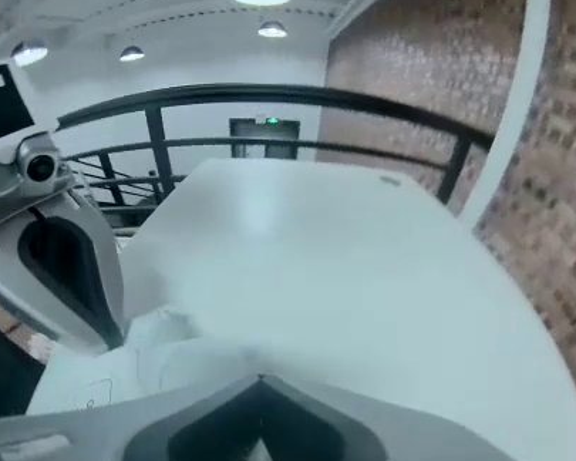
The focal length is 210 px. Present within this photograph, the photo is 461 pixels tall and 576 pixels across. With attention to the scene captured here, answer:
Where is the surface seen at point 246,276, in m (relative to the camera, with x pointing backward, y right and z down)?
(-0.243, -0.048, 0.054)

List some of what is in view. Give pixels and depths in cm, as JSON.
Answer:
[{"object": "dark rail", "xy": [275, 94], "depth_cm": 78.7}]

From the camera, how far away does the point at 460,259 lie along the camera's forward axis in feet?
0.983

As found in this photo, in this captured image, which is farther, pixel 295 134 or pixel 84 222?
pixel 295 134

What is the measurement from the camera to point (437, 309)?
0.715 feet

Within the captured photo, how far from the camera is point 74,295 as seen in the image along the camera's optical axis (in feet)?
0.305

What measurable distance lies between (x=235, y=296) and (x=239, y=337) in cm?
5.0

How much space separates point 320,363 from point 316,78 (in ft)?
21.127

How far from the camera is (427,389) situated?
14.2 cm

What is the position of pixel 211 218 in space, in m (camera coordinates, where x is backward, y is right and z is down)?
(-0.345, -0.126, -0.022)

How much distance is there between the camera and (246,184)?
0.470 m

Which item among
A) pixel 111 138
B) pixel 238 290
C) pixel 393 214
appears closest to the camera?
pixel 238 290

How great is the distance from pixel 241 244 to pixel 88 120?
45.42 inches

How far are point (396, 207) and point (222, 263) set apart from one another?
35.7 cm

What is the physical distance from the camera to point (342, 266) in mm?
269

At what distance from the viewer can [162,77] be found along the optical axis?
4.315m

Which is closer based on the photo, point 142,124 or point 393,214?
point 393,214

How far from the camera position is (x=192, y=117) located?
4703 millimetres
